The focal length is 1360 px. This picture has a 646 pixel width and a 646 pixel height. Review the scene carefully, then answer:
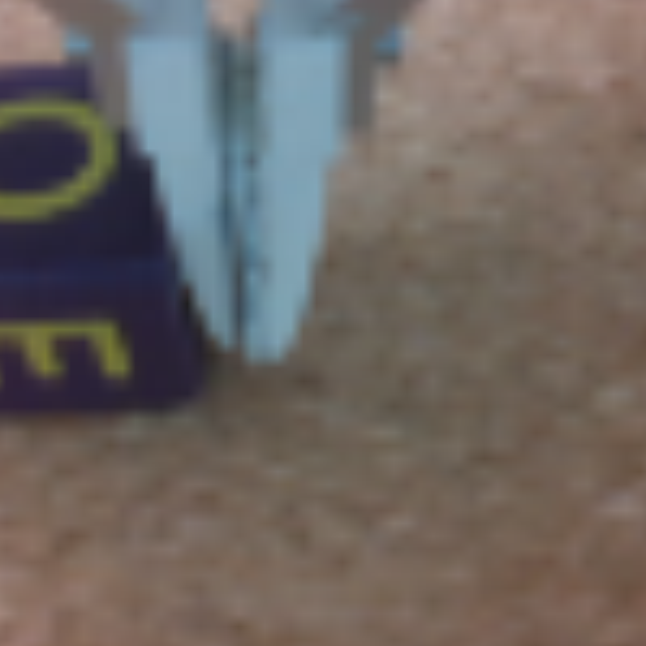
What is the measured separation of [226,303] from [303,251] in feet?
0.061

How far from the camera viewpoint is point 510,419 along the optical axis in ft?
0.609

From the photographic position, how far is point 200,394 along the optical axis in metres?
0.186

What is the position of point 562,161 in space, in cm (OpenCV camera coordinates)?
(3.7, -2.5, 21.0)

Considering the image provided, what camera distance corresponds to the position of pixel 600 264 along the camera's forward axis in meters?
0.199

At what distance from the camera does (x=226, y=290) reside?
0.238 metres

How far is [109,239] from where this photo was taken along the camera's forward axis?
15.7 centimetres

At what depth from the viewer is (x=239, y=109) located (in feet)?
0.748

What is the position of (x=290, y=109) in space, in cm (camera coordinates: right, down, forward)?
(-0.5, -3.3, 20.8)

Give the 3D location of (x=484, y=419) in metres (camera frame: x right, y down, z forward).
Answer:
(0.022, 0.013, 0.186)

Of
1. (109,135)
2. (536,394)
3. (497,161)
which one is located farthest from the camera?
(497,161)

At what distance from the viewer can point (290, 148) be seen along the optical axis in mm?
214

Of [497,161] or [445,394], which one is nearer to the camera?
[445,394]

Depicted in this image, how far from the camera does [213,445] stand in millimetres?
184

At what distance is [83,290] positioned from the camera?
0.517ft

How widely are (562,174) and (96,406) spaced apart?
0.262 ft

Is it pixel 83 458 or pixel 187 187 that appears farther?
pixel 187 187

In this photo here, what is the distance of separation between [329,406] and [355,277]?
0.022 metres

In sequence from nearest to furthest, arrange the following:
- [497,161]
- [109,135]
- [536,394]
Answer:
[109,135], [536,394], [497,161]

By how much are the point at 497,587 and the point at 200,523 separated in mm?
39

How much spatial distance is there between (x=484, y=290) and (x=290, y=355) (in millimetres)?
30

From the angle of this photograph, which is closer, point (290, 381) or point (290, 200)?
point (290, 381)
